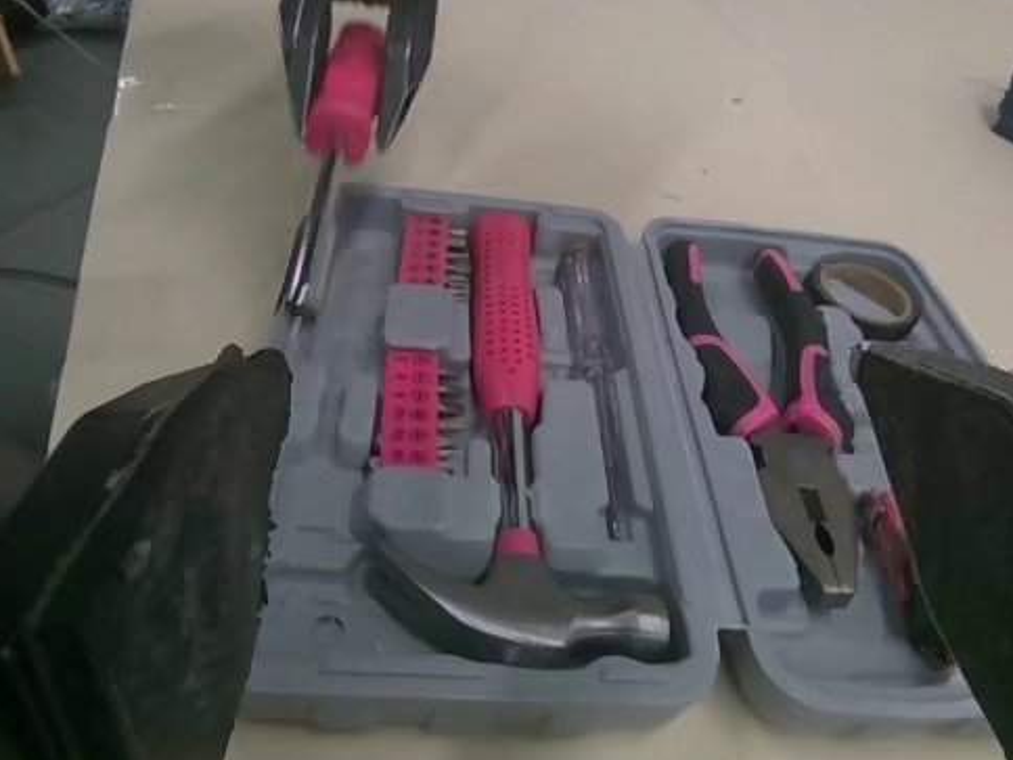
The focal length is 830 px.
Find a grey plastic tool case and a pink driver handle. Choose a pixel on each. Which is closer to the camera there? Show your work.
Grey plastic tool case: pixel (335, 664), depth ≈ 18.6 cm
Pink driver handle: pixel (507, 377), depth ≈ 25.5 cm
Depths: 18.6 < 25.5
Closer: grey plastic tool case
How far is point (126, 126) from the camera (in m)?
0.37
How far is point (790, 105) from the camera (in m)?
0.51
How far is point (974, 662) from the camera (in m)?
0.08
